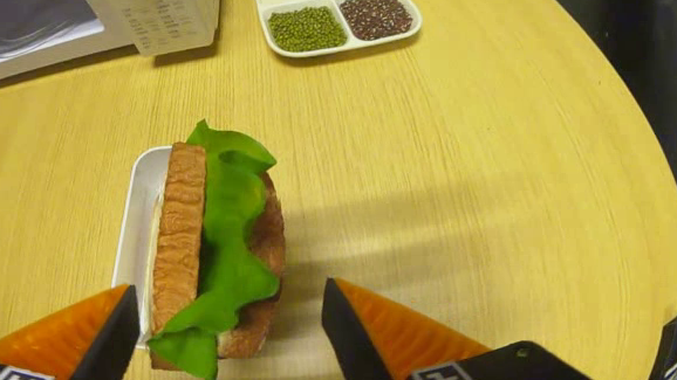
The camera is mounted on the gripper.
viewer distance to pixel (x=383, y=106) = 0.293 metres
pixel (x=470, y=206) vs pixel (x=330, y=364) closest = pixel (x=330, y=364)
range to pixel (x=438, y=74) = 0.305 metres
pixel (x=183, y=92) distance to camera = 0.307 metres
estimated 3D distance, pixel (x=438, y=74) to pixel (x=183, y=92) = 0.232 metres
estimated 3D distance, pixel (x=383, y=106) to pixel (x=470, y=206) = 0.112 metres
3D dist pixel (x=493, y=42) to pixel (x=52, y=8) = 0.463 metres
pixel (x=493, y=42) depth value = 0.319 metres
